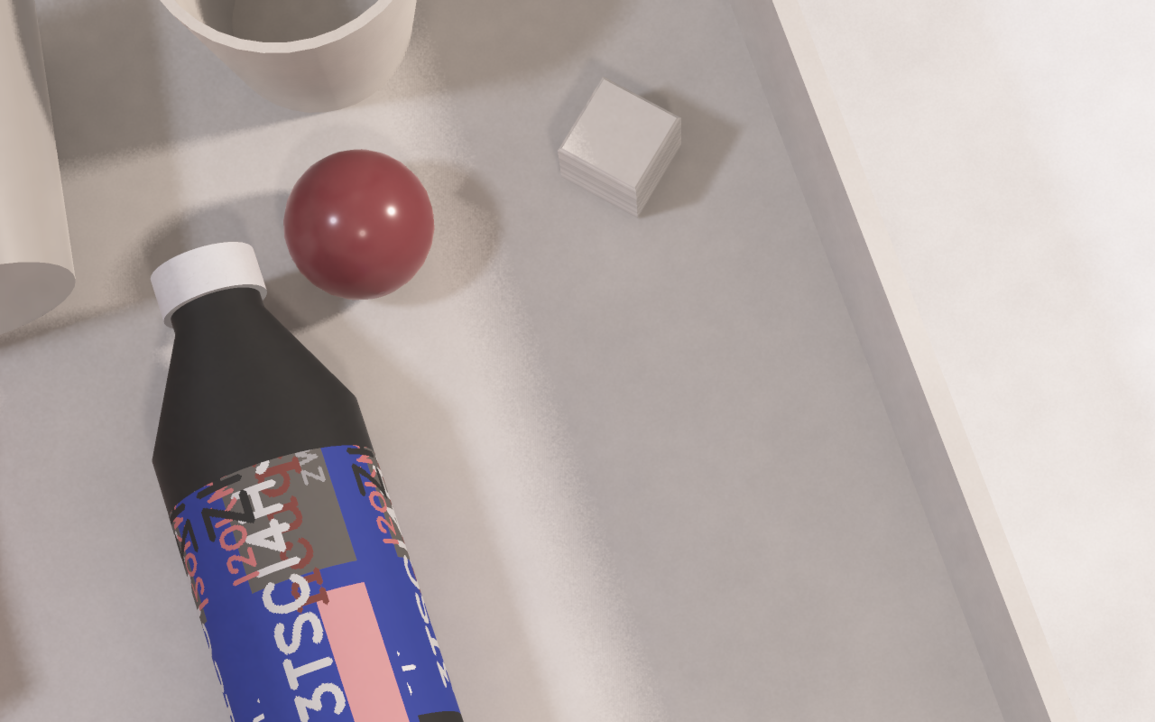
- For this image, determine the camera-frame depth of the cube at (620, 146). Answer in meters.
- approximately 0.777m
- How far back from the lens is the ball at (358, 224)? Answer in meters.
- approximately 0.757m
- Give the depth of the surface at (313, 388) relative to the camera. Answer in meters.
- approximately 0.736m
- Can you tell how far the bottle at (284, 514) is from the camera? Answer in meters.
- approximately 0.719m
